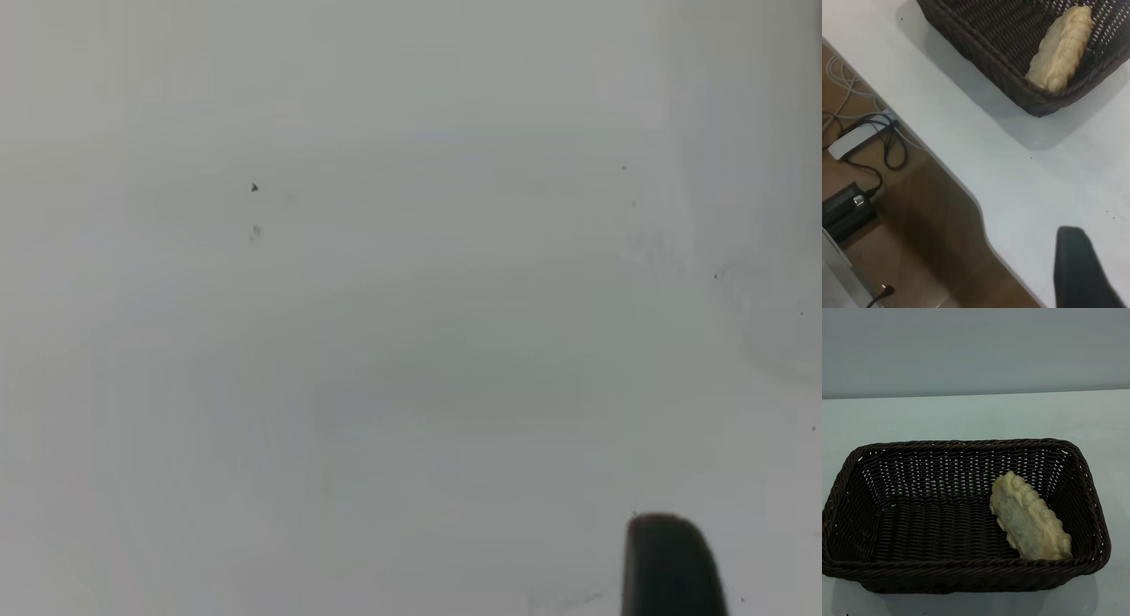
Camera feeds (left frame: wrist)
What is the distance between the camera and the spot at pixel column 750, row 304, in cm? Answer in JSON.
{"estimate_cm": 45.5}
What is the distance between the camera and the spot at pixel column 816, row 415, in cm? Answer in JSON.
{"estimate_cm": 43.4}
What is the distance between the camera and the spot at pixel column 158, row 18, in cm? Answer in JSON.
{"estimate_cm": 52.6}
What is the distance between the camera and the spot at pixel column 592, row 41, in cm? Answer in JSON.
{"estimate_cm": 51.3}
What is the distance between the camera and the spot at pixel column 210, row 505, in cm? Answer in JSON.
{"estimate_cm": 42.8}
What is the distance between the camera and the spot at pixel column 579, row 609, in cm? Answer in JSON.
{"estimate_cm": 10.4}
